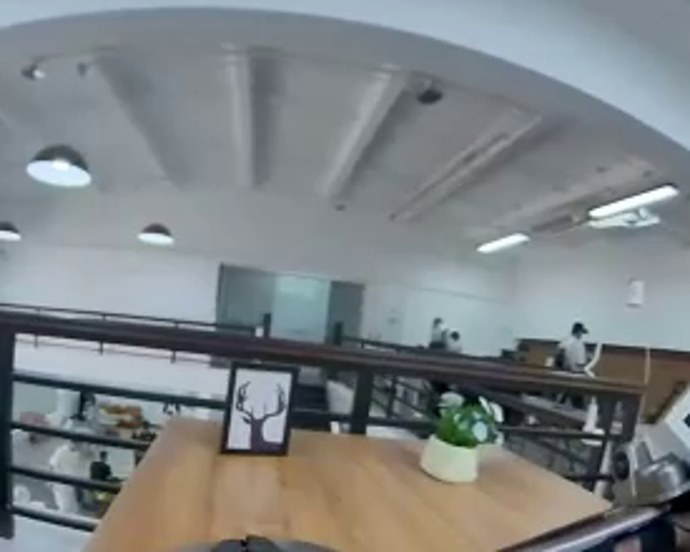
From where the picture was taken, pixel [48, 126] is about 3.83 m away.
From the viewpoint of this photo, pixel [164, 16] is 1.27 m away.
Looking through the camera, pixel [164, 116] is about 4.41 m away.
From the lens, pixel [460, 174] is about 5.22 m away.
The distance between the lens and pixel [570, 204] is 5.18 m.
The camera is separated from pixel [347, 294] by 6.59 m.
